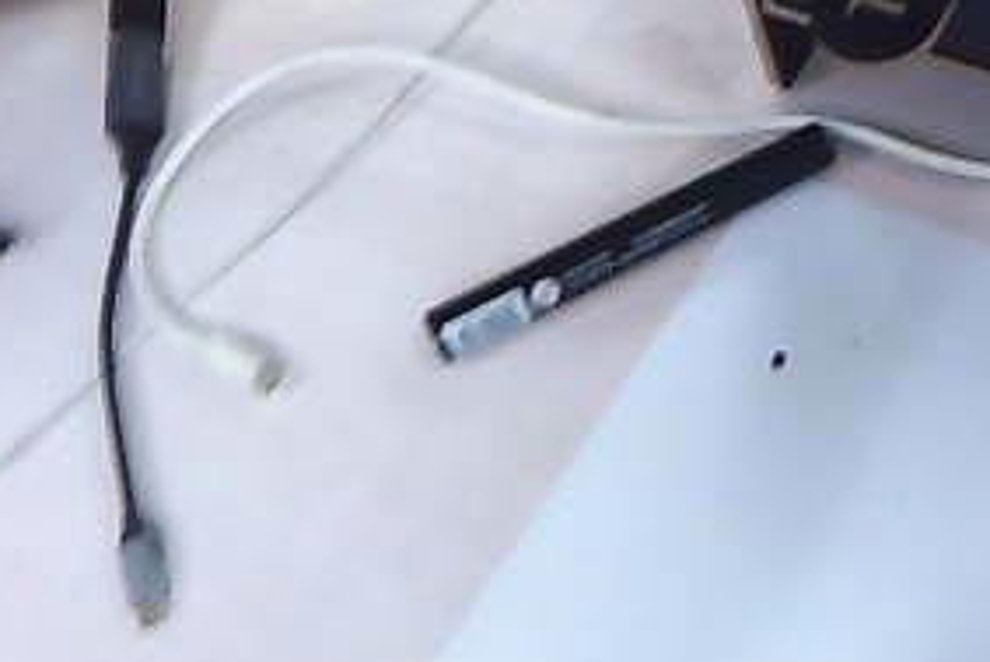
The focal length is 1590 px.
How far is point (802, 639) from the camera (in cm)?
42.6
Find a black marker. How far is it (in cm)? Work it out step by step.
Location: (515, 299)
Edge pixels: (434, 339), (830, 146)
Size in pixels = sqrt((830 - 434)^2 + (339 - 146)^2) = 441 px
Actual size ≈ 13.7 cm
Depth = focal length * actual size / size in pixels = 1590 * 13.7 / 441 = 49.4 cm
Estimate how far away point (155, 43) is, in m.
0.60
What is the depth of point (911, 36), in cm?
42.9
